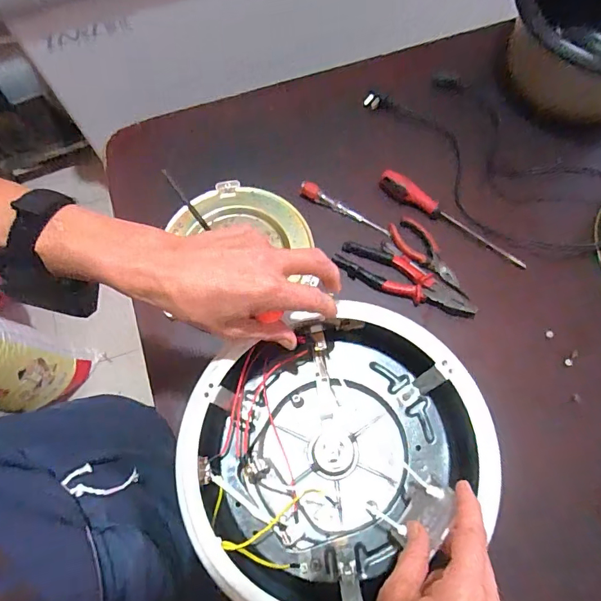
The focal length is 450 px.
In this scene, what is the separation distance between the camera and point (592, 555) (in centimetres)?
55.0

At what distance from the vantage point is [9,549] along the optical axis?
0.261 metres

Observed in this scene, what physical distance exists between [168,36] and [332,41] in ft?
1.344

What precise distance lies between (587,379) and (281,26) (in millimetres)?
1006

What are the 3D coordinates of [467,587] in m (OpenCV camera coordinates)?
(0.107, 0.184, 0.286)

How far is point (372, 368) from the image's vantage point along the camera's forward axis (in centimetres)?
46.9

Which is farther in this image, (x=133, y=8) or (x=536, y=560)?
(x=133, y=8)

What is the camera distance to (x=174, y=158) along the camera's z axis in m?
0.827

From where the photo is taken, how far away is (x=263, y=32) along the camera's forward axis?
1.093m

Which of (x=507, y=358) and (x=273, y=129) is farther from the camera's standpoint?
(x=273, y=129)

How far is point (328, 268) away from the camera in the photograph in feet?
1.253

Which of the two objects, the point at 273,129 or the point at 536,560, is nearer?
the point at 536,560

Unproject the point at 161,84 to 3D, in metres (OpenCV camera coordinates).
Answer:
(-0.365, -0.568, 1.172)

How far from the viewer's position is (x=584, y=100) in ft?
2.300

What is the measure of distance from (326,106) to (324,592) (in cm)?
70.4

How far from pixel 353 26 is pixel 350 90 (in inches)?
20.70

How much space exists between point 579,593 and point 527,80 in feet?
2.390

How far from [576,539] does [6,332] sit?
3.856 ft

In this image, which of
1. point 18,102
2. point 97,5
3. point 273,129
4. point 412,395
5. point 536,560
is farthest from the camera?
point 18,102

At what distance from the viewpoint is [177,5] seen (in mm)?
984

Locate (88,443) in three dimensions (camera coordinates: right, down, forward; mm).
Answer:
(-196, 132, 413)

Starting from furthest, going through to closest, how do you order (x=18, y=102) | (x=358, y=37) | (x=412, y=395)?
1. (x=18, y=102)
2. (x=358, y=37)
3. (x=412, y=395)

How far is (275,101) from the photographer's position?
783 mm
